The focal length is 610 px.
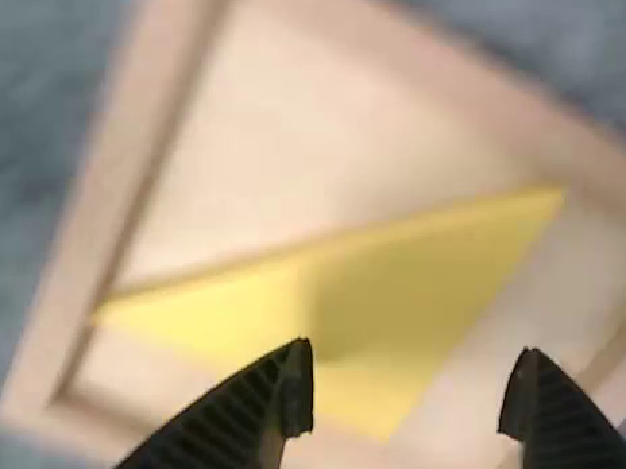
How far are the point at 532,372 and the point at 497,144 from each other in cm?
4.4

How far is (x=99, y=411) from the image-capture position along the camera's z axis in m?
0.150

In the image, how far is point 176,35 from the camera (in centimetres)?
11.3

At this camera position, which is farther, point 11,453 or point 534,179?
point 11,453

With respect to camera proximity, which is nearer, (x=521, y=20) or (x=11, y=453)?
(x=521, y=20)

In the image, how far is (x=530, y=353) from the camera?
0.372 ft

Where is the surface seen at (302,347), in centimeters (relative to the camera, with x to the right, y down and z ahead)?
(-0.2, 2.2, 11.7)

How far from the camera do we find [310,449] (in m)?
0.154

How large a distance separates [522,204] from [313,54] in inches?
1.99

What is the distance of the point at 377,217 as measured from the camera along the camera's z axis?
0.129 meters

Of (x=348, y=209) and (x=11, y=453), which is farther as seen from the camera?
(x=11, y=453)

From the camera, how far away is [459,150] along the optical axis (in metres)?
0.121

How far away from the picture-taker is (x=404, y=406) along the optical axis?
0.145 metres

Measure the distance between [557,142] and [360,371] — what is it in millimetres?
66

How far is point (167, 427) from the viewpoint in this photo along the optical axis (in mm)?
97

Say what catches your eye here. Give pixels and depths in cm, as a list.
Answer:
- yellow triangle [359,305]: 13.4 cm
- square tray [131,169]: 12.3 cm

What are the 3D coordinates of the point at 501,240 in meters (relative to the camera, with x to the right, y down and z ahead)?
(0.039, 0.001, 0.125)
